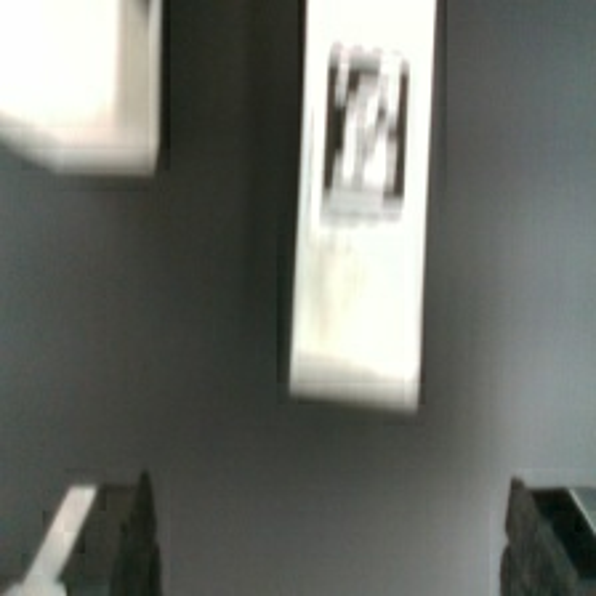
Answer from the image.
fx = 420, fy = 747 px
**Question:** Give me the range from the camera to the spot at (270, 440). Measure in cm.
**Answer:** 13.0 cm

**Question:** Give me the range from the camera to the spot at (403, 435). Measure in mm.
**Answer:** 131 mm

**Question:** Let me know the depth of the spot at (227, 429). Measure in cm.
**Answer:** 13.0 cm

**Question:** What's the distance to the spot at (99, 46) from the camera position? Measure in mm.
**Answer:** 103 mm

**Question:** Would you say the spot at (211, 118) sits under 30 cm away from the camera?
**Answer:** Yes

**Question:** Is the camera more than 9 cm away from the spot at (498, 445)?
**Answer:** Yes

